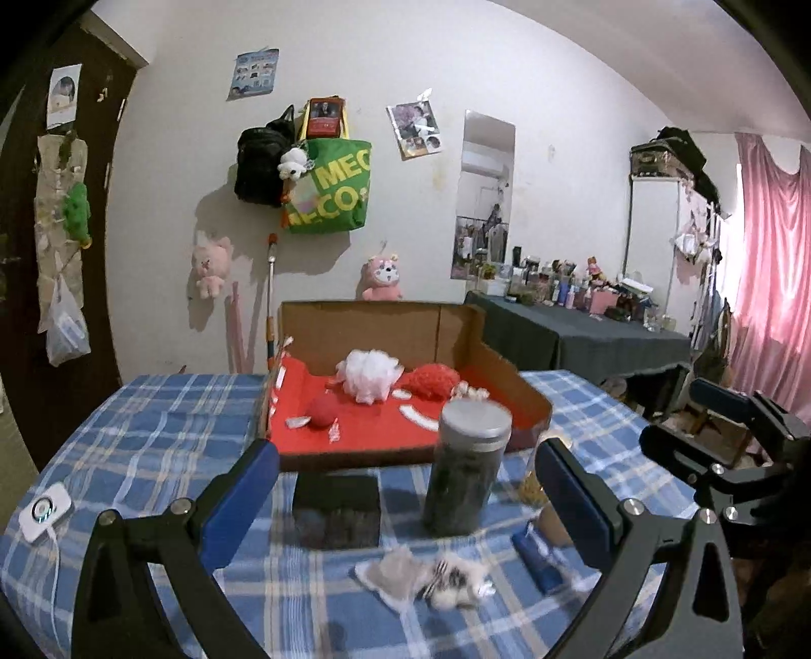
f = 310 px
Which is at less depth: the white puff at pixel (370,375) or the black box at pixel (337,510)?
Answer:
black box
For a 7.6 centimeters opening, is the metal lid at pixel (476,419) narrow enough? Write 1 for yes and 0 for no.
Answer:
1
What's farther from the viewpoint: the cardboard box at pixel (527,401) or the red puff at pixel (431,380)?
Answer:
red puff
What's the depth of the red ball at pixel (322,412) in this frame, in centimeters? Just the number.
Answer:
39.4
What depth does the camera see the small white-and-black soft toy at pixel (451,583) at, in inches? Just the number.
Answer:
7.7
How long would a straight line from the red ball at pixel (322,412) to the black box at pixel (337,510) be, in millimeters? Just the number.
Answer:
201
